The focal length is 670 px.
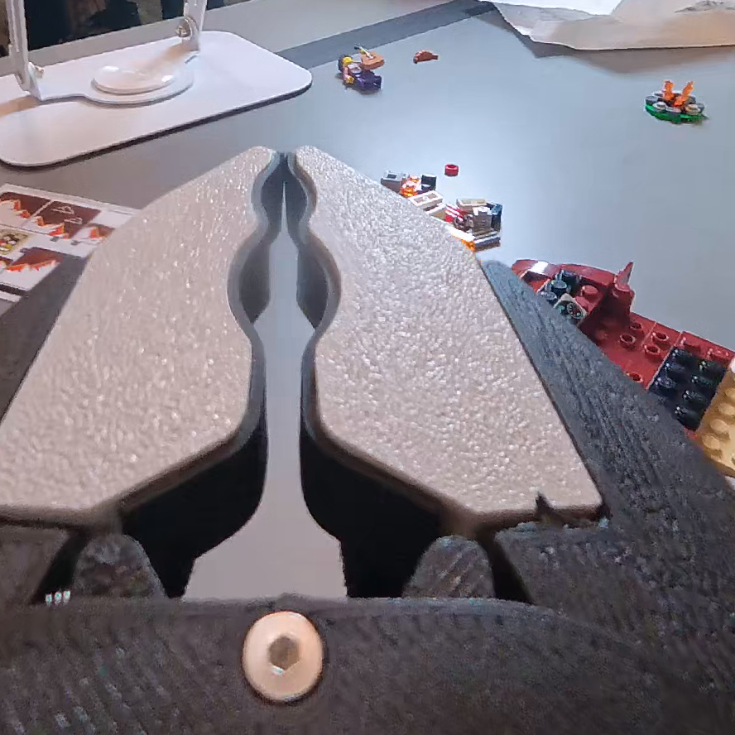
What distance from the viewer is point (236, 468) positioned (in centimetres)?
7.4

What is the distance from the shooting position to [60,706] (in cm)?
5.2

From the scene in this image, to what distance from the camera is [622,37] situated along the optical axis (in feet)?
1.621

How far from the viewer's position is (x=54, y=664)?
5.4 centimetres

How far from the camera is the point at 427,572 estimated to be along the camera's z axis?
6.6 centimetres

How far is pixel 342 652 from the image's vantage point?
2.25 inches

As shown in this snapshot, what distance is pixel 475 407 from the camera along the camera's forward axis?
0.080 m

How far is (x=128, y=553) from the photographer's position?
0.063 metres
